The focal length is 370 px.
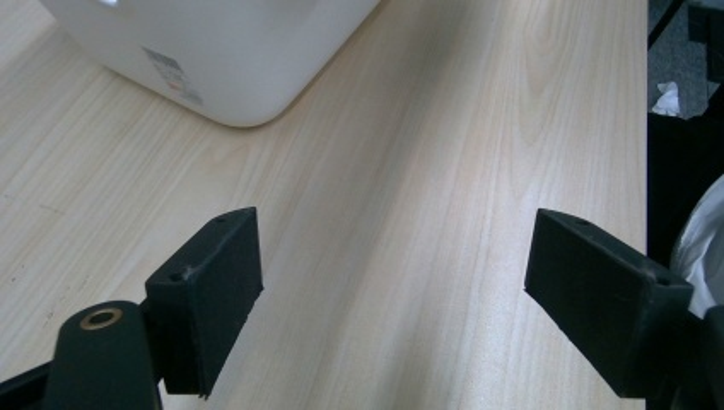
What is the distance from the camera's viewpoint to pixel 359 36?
10.93 inches

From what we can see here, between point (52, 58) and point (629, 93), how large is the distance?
0.42 meters

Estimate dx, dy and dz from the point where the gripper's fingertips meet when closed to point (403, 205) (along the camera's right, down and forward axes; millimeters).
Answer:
(14, -6, 101)

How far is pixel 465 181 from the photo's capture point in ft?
0.72

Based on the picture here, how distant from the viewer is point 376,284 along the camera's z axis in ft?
0.64

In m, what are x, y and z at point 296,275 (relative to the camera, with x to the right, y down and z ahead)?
(-0.034, 0.038, 0.198)

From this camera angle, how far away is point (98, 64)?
27.5cm

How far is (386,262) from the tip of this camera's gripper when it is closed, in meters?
0.09

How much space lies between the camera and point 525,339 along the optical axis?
0.18 m

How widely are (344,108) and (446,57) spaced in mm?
86

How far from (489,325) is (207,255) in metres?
0.15

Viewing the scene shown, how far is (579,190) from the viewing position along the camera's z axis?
0.701ft

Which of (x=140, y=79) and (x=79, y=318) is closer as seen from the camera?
(x=79, y=318)

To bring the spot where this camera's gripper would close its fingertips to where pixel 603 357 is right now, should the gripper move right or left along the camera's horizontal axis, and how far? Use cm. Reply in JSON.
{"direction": "right", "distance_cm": 3.9}

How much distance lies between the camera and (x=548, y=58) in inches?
10.26

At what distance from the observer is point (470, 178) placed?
220mm

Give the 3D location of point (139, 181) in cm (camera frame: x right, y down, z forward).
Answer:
(-13.7, -1.4, 22.8)

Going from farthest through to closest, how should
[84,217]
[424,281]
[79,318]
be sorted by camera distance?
[84,217] → [424,281] → [79,318]

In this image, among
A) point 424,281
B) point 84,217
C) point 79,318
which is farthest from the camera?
point 84,217

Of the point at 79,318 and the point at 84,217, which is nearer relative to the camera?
the point at 79,318

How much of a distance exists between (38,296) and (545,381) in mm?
264

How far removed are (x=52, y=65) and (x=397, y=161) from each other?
0.27 metres

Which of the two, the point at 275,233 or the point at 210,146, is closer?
the point at 275,233

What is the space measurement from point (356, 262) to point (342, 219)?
0.03 metres

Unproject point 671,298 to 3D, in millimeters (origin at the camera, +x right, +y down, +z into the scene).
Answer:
(54, 16, 64)

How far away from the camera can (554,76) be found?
0.830 feet

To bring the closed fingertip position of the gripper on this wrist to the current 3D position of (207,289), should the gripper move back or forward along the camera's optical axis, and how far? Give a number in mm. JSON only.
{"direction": "back", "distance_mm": 42}
